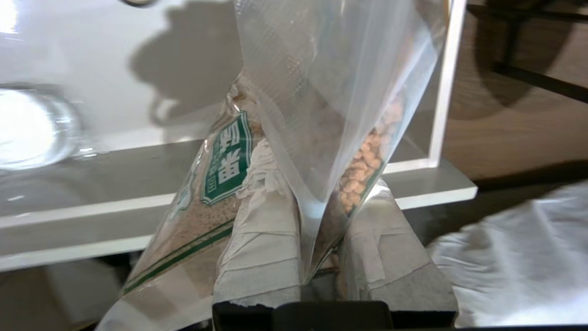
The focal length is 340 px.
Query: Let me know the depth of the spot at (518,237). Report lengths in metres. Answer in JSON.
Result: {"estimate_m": 0.854}
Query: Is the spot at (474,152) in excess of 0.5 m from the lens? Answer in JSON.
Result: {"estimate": true}
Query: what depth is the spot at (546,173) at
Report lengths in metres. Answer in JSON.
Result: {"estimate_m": 1.272}
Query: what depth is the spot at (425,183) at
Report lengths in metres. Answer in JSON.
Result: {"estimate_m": 0.434}
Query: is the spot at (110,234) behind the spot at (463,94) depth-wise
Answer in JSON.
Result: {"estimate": false}
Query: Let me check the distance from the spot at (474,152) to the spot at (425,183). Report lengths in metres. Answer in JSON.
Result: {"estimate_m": 0.891}
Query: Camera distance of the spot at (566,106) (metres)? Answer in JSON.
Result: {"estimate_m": 1.172}
